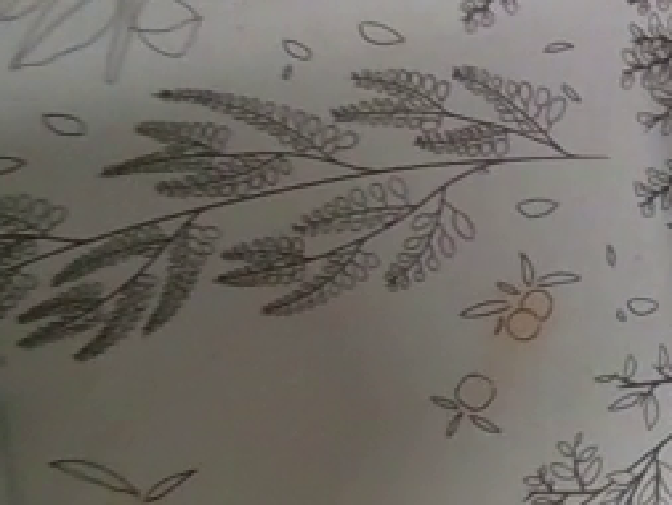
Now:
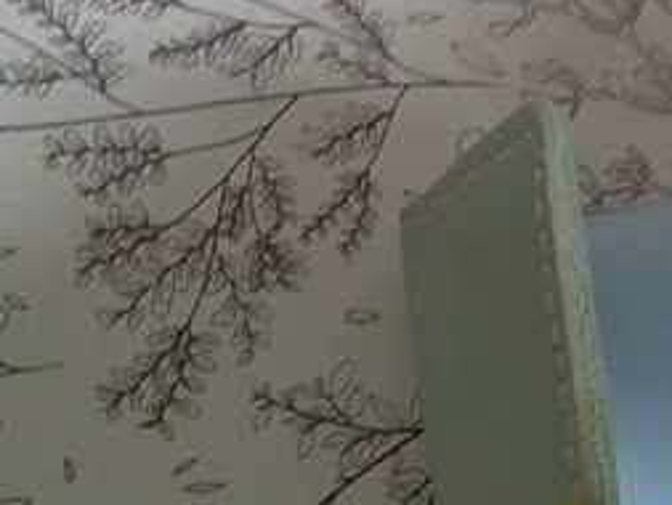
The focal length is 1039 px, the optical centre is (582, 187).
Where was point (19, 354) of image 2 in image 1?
[573, 142]
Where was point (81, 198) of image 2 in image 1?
[626, 4]
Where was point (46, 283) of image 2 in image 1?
[596, 79]
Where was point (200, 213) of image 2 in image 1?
out of view
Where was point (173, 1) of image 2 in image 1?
out of view
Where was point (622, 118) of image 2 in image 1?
out of view
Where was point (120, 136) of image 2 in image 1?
out of view
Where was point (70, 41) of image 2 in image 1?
out of view
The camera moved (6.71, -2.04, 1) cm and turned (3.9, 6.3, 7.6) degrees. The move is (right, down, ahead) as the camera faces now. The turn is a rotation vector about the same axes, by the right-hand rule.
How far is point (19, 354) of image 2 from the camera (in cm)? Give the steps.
In image 1: (573, 142)
Lens distortion: small
Without the rotation = (573, 142) rotated by (-3.9, -6.3, -7.6) degrees = (457, 222)
Parallax in x = 457 - 19 = 438 px
Pixels from centre = 457 - 582 = -125 px
Depth = (focal length * move right - pixels from centre * move ahead) / parallax = (1039 * 6.71 - (-125) * 1) / 438 = (6971.69 - (-125)) / 438 = 7096.69 / 438 = 16.2 cm
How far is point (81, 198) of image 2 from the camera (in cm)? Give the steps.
In image 1: (626, 4)
Lens distortion: small
Without the rotation = (626, 4) rotated by (-3.9, -6.3, -7.6) degrees = (492, 79)
Parallax in x = 492 - 81 = 411 px
Pixels from centre = 492 - 582 = -90 px
Depth = (focal length * move right - pixels from centre * move ahead) / parallax = (1039 * 6.71 - (-90) * 1) / 411 = (6971.69 - (-90)) / 411 = 7061.69 / 411 = 17.2 cm
